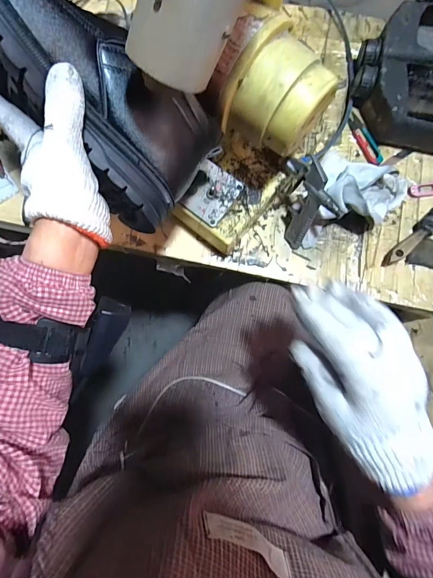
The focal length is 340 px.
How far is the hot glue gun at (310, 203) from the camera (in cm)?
45.9
